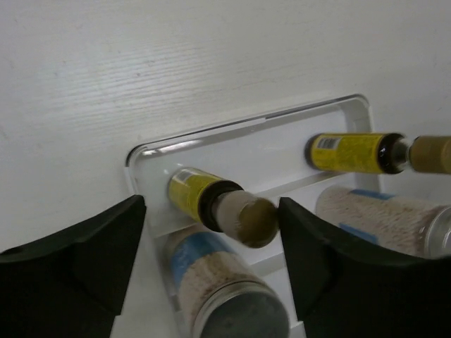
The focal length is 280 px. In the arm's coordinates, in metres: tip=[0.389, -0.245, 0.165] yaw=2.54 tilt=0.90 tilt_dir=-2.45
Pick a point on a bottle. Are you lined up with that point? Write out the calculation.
Bottle: pixel (357, 153)
Spot straight below the gripper: (188, 192)
Offset right in the image ≈ 0.158 m
Offset up in the image ≈ 0.031 m
Image right, in the arm's axes = (cos(yaw), sin(yaw)) = (cos(2.54), sin(2.54)) = (-0.824, 0.566)
Image up, in the arm's axes = (-sin(yaw), cos(yaw)) = (-0.566, -0.824)
Move = offset right × image right + offset up × image up = 0.158 × (-0.824, 0.566) + 0.031 × (-0.566, -0.824) = (-0.148, 0.064) m
Target = tip + move = (0.389, -0.245) + (-0.148, 0.064) = (0.241, -0.181) m
Length of the move = √((-0.148)² + 0.064²) = 0.161 m
Lined up (within 0.02 m)? 0.161 ≥ 0.02, so no
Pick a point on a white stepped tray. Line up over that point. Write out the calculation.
White stepped tray: pixel (256, 151)
Spot straight below the gripper: (188, 192)
Offset right in the image ≈ 0.095 m
Offset up in the image ≈ 0.035 m
Image right, in the arm's axes = (cos(yaw), sin(yaw)) = (cos(2.54), sin(2.54)) = (-0.824, 0.566)
Image up, in the arm's axes = (-sin(yaw), cos(yaw)) = (-0.566, -0.824)
Move = offset right × image right + offset up × image up = 0.095 × (-0.824, 0.566) + 0.035 × (-0.566, -0.824) = (-0.098, 0.025) m
Target = tip + move = (0.389, -0.245) + (-0.098, 0.025) = (0.291, -0.220) m
Length of the move = √((-0.098)² + 0.025²) = 0.101 m
Already lined up (within 0.02 m)? 0.101 ≥ 0.02, so no
